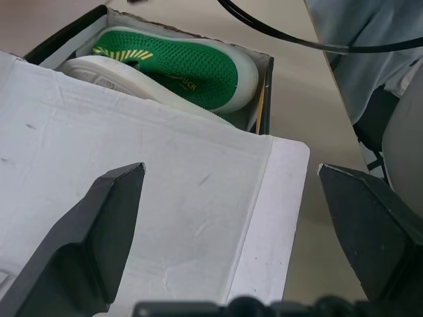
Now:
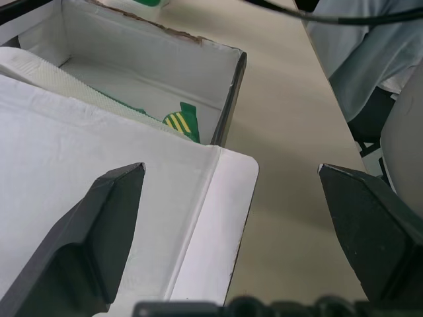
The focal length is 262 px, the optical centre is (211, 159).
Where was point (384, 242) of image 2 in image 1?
on the gripper
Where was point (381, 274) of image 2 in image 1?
on the gripper
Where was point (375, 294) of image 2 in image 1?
on the gripper
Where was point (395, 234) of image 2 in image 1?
on the gripper
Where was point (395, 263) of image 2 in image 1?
on the gripper
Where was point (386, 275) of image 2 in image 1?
on the gripper
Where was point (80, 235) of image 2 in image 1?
on the gripper
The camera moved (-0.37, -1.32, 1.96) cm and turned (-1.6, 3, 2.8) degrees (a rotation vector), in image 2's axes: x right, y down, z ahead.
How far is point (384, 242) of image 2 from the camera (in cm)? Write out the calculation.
Match in image 1: it moves with the camera, so can't triangulate
Depth by eye ~ 6.6 cm
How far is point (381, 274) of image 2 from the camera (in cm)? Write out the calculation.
Match in image 1: it moves with the camera, so can't triangulate
Depth by eye ~ 6.8 cm
